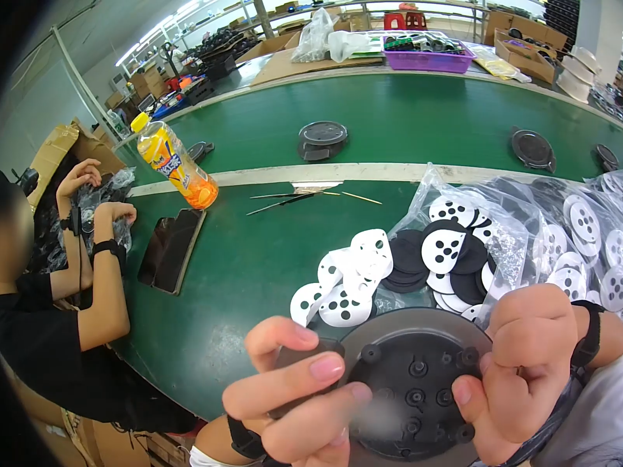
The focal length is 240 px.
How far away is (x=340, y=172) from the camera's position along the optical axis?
1.227ft

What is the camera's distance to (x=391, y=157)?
24.61 inches

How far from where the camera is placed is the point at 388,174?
347 mm

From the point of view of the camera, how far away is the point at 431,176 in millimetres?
252

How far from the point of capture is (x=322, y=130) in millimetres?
425

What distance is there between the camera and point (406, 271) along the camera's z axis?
260 millimetres

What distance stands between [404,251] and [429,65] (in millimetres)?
543

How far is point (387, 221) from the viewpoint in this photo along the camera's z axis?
0.308 meters

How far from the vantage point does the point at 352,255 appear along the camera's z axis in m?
0.280

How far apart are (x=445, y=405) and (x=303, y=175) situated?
0.373m

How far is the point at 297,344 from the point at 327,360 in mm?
15

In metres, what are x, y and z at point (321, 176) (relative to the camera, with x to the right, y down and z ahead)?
(0.015, -0.092, 0.383)

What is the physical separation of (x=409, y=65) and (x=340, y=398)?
0.698 metres

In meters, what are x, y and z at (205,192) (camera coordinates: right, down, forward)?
(-0.194, -0.073, 0.404)

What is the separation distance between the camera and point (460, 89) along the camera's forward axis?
505 mm

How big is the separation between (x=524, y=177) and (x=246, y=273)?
0.429m

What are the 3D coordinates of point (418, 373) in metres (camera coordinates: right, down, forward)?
(0.045, 0.064, 0.086)

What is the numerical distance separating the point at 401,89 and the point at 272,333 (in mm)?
762
